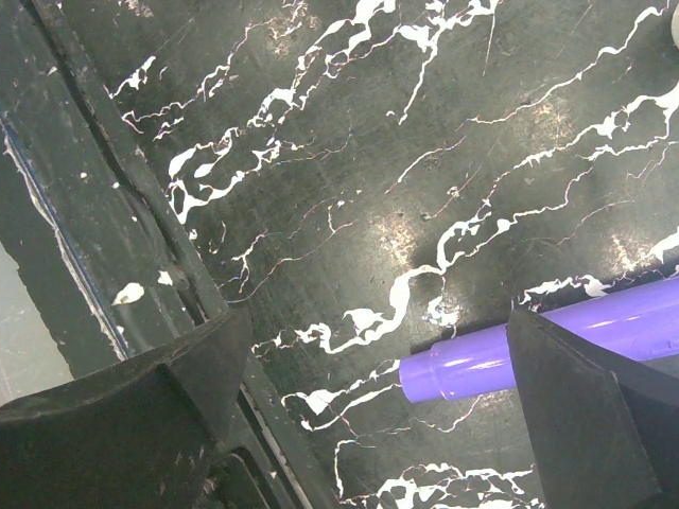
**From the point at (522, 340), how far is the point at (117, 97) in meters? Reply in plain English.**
0.311 meters

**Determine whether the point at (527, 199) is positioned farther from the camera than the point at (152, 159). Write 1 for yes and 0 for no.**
0

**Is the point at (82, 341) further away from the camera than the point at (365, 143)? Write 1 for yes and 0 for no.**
1

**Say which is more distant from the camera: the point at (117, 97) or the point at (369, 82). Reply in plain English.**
The point at (117, 97), I'd say.

